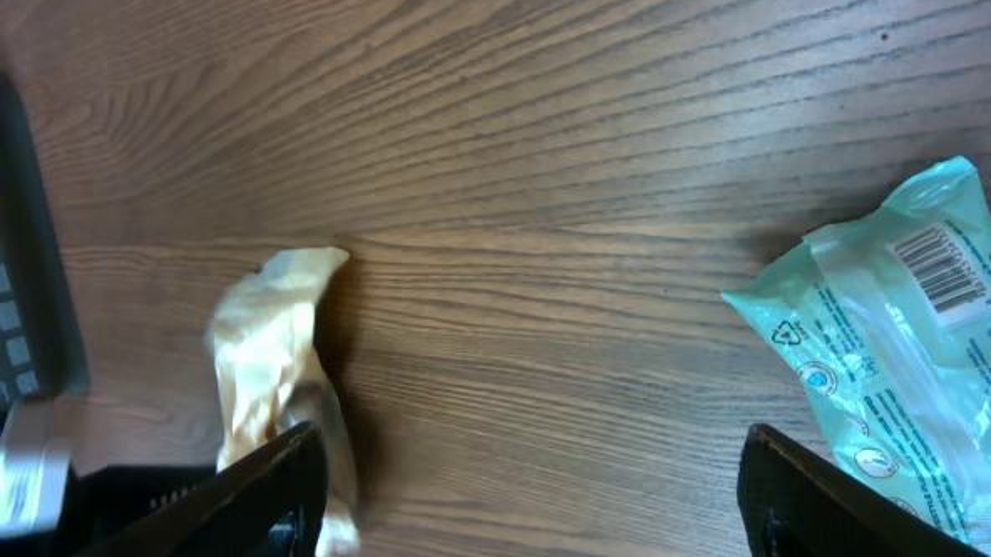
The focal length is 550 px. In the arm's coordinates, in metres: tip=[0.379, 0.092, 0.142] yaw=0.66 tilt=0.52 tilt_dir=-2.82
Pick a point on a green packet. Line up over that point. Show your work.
Green packet: pixel (883, 306)
Where the gripper would land: (707, 256)
Gap right in the picture ≈ 0.060 m
Gap up in the picture ≈ -0.001 m
Picture right, in the arm's axes = (cos(yaw), sin(yaw)) = (cos(0.66), sin(0.66)) = (0.790, 0.613)
Picture up, in the arm's axes = (-sin(yaw), cos(yaw)) = (-0.613, 0.790)
Move = gap right * picture right + gap up * picture up = 0.060 * (0.790, 0.613) + (-0.001) * (-0.613, 0.790) = (0.048, 0.036) m
Goal = tip + move = (0.379, 0.092) + (0.048, 0.036) = (0.427, 0.128) m
Length of the move = sqrt(0.048^2 + 0.036^2) = 0.060 m
Lined up already (within 0.02 m)? 0.060 >= 0.02, so no
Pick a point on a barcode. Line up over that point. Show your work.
Barcode: pixel (931, 256)
Where the gripper would land: (707, 256)
Gap right in the picture ≈ 0.070 m
Gap up in the picture ≈ 0.017 m
Picture right, in the arm's axes = (cos(yaw), sin(yaw)) = (cos(0.66), sin(0.66)) = (0.790, 0.613)
Picture up, in the arm's axes = (-sin(yaw), cos(yaw)) = (-0.613, 0.790)
Move = gap right * picture right + gap up * picture up = 0.070 * (0.790, 0.613) + 0.017 * (-0.613, 0.790) = (0.045, 0.056) m
Goal = tip + move = (0.379, 0.092) + (0.045, 0.056) = (0.424, 0.148) m
Length of the move = sqrt(0.045^2 + 0.056^2) = 0.072 m
Lined up already (within 0.02 m)? 0.072 >= 0.02, so no
